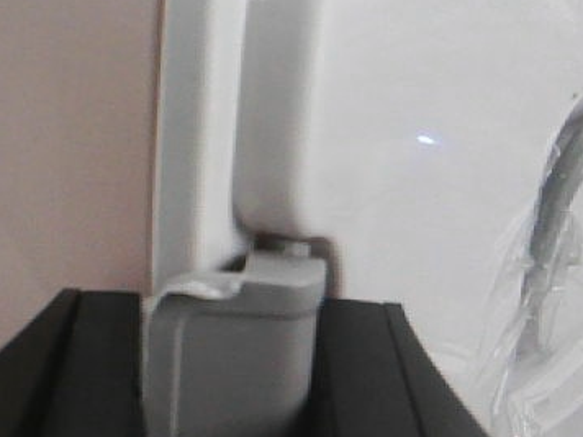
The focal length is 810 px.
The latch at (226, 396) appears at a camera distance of 10.4 centimeters.
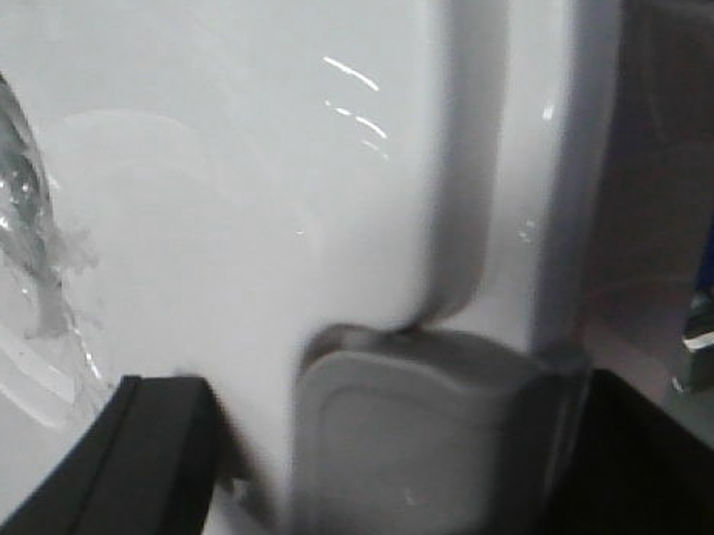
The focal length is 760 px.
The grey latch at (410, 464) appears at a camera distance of 8.3 centimeters.
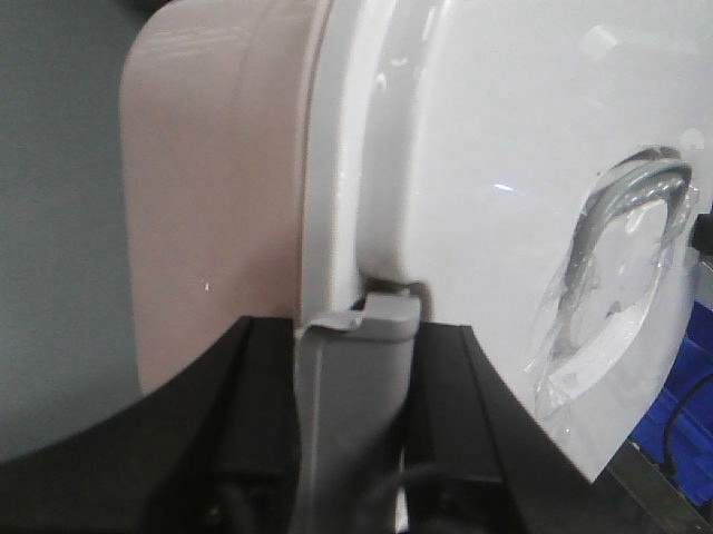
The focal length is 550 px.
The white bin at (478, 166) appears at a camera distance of 11.8 centimeters.
